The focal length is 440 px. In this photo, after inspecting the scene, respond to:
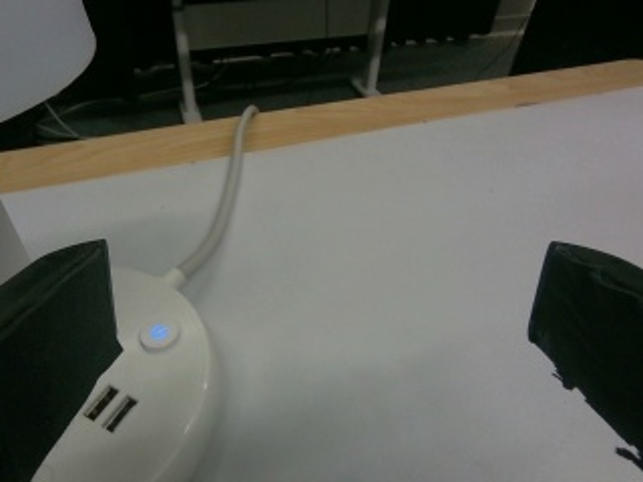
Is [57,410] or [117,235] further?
[117,235]

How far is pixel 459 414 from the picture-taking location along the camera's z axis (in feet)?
0.626

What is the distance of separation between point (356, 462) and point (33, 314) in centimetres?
14.6

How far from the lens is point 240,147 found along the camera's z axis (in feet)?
1.093

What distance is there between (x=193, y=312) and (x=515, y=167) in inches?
10.55

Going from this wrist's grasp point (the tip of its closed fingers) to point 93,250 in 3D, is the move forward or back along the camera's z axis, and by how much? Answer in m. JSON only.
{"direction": "back", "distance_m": 0.036}

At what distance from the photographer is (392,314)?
0.750 feet

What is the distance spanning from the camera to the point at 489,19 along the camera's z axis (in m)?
2.259

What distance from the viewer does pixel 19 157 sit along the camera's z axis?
0.343m

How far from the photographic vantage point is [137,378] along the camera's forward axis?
0.513ft

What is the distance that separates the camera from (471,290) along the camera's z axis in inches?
9.68

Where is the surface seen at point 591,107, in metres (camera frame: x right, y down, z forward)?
(0.248, -0.124, 0.425)

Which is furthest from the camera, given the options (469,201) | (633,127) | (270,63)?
(270,63)

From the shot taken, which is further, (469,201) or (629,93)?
(629,93)

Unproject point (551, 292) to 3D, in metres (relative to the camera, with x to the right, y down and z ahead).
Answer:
(0.043, 0.010, 0.087)

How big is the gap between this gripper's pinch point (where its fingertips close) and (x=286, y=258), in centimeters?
14.1

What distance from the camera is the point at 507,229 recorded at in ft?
0.938

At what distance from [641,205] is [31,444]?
14.47 inches

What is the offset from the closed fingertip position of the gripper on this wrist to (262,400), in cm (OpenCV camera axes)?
(-2.5, 6.2, 7.3)

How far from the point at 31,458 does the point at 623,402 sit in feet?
0.302

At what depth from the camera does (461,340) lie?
8.68 inches

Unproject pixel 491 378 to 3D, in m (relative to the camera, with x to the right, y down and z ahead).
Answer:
(0.077, 0.063, 0.206)

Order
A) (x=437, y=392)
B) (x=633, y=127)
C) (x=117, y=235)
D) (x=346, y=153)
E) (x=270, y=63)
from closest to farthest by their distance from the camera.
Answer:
(x=437, y=392) → (x=117, y=235) → (x=346, y=153) → (x=633, y=127) → (x=270, y=63)

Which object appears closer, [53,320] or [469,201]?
[53,320]

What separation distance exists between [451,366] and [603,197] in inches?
7.69

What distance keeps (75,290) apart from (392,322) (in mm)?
175

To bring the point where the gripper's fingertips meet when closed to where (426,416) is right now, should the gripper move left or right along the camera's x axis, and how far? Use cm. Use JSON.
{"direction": "right", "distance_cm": 4.5}
